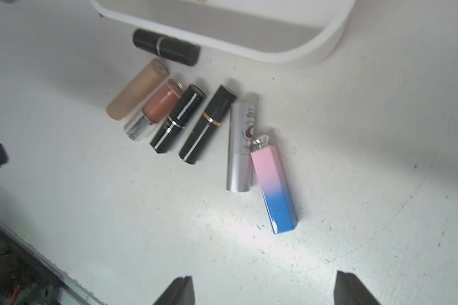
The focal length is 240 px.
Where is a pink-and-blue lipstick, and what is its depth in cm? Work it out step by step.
Pixel: (274, 193)
Endpoints: (260, 187), (286, 179)
Apparent size = sqrt((286 - 260)^2 + (187 - 179)^2) = 27 px
Real size: about 2.4 cm
Distance = focal length * real size / apparent size = 240 * 2.4 / 27 = 21.3 cm
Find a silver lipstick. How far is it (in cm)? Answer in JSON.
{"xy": [238, 152], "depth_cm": 22.1}
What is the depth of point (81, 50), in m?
0.321
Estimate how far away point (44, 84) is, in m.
0.348
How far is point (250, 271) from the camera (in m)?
0.236
